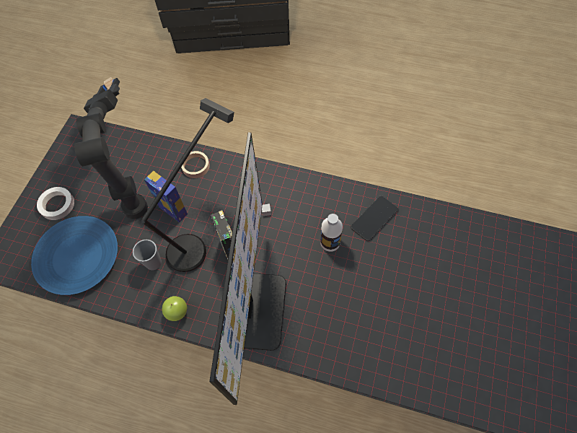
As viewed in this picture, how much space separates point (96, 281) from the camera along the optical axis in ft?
4.723

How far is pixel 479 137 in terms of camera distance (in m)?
2.440

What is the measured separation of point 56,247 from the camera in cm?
151.5

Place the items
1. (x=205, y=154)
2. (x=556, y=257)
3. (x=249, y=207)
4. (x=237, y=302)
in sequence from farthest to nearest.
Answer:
(x=205, y=154)
(x=556, y=257)
(x=249, y=207)
(x=237, y=302)

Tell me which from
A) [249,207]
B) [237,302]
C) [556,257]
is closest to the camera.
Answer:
[237,302]

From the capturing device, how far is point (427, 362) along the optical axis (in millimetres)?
1328

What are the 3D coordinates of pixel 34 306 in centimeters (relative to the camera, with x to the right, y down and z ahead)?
(-108.7, 38.5, 209.8)

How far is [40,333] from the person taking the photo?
2.044 meters

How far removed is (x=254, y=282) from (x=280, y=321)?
0.140m

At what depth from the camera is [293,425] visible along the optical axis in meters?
1.852

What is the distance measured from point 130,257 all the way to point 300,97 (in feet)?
4.717

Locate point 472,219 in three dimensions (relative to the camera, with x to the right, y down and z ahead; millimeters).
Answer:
(575, 8, 1525)

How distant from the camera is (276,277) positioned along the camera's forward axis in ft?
4.735

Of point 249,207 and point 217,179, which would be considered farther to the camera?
point 217,179

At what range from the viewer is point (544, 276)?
1433 millimetres

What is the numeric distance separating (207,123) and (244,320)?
498 millimetres

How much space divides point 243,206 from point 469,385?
78.3 cm

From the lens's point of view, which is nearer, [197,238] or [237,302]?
[237,302]

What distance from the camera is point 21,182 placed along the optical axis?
2.394m

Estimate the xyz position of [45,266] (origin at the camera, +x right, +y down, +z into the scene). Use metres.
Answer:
(-0.734, 0.152, 1.480)

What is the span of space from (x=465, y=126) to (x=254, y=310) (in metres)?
1.631

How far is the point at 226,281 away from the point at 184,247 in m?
0.576

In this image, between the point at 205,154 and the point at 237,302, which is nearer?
the point at 237,302
